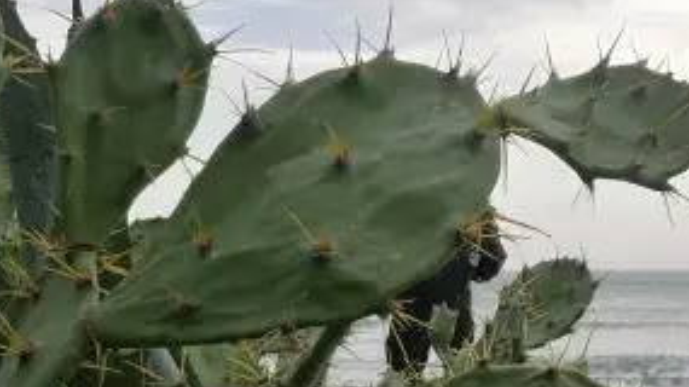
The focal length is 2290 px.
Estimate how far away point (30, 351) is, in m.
1.33
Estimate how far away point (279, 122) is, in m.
1.34
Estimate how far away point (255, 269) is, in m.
1.32
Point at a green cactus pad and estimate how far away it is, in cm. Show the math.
Pixel: (313, 211)
Endpoints: (100, 337), (482, 105)
Apparent size = √((482 - 100)² + (337 - 105)²) = 447 px
Real size ≈ 26.0 cm
Distance from the camera = focal length × real size / apparent size = 2290 × 26.0 / 447 = 133.2 cm
